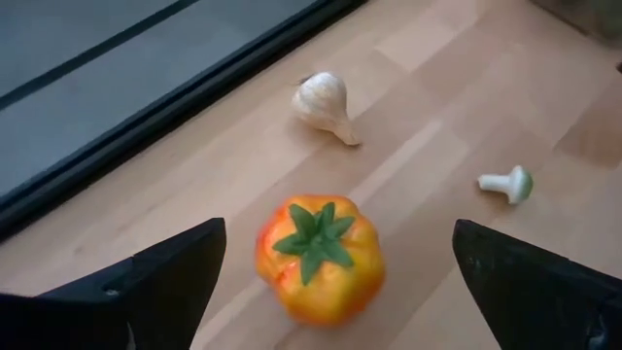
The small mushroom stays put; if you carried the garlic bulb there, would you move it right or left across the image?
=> right
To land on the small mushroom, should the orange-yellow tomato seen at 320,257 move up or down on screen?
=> up
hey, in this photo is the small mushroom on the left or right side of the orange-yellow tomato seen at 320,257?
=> right
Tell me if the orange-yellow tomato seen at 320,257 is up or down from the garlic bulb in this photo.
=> down
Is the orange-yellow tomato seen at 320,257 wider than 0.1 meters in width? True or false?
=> false
